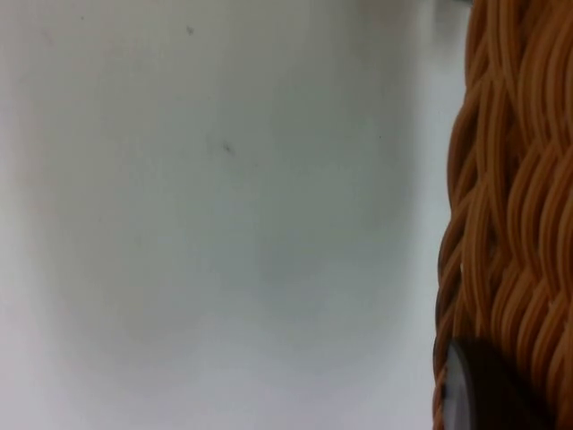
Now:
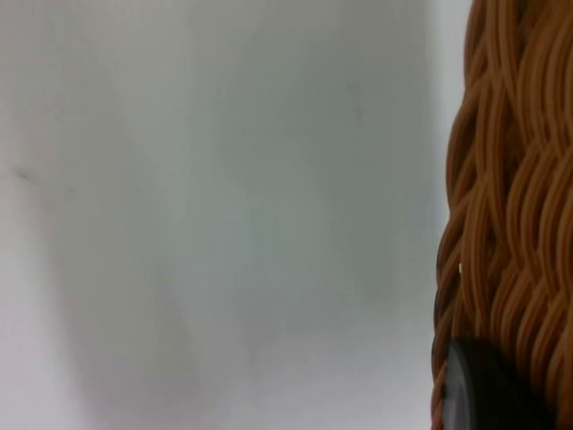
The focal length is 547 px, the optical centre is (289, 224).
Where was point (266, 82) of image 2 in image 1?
[402, 105]
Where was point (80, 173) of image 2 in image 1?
[263, 157]
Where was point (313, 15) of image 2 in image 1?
[444, 56]
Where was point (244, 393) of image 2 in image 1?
[344, 351]
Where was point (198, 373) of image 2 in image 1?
[315, 327]
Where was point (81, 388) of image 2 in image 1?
[235, 323]
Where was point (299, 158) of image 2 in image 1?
[415, 168]
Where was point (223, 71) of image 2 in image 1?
[373, 91]
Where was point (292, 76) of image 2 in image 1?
[421, 102]
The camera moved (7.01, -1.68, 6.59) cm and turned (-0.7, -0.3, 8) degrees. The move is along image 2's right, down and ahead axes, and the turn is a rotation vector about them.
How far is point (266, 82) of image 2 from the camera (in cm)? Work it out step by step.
Match in image 1: (402, 105)
Lens distortion: small
Without the rotation = (402, 105) rotated by (0.7, 0.3, -8) degrees = (387, 83)
Disparity in x = 387 - 266 = 121 px
Pixels from centre = 387 - 289 = 98 px
Depth = (focal length * move right - pixels from centre * move ahead) / disparity = (547 * 7.01 - 98 * 6.59) / 121 = (3834.47 - 645.82) / 121 = 3188.65 / 121 = 26.4 cm
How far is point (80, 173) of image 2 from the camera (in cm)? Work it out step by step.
Match in image 1: (263, 157)
Lens distortion: small
Without the rotation = (263, 157) rotated by (0.7, 0.3, -8) degrees = (256, 154)
Disparity in x = 256 - 80 = 176 px
Pixels from centre = 256 - 289 = -33 px
Depth = (focal length * move right - pixels from centre * move ahead) / disparity = (547 * 7.01 - (-33) * 6.59) / 176 = (3834.47 - (-217.47)) / 176 = 4051.94 / 176 = 23.0 cm
